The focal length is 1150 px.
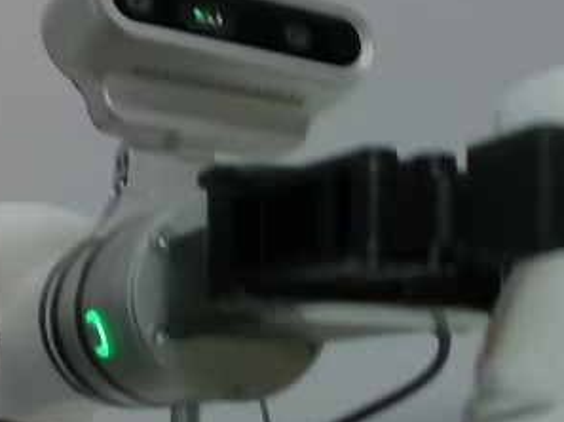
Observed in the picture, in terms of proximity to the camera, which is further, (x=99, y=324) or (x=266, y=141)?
(x=266, y=141)

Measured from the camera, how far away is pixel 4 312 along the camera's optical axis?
0.366 meters

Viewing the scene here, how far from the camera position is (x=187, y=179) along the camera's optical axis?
32.4 cm

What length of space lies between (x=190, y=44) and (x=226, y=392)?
0.296 ft

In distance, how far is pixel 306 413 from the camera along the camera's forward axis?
77.0cm

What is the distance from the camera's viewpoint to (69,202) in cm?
71.9

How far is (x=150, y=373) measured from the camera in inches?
10.90

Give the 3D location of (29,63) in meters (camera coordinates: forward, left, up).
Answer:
(0.700, 0.147, 0.085)

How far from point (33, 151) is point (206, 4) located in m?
0.422

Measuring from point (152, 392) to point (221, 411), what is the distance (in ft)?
1.603

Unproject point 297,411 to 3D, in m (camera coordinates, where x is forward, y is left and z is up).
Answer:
(0.769, -0.010, -0.135)

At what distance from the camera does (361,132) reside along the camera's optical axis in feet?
2.405

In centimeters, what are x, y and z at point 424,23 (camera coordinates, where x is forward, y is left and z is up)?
(72.3, -8.9, 11.6)

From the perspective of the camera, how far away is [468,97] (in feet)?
2.409

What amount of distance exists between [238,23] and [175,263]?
7.6cm

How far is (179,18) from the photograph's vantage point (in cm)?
30.5

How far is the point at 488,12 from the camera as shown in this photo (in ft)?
2.381

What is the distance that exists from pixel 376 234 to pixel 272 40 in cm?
13.7
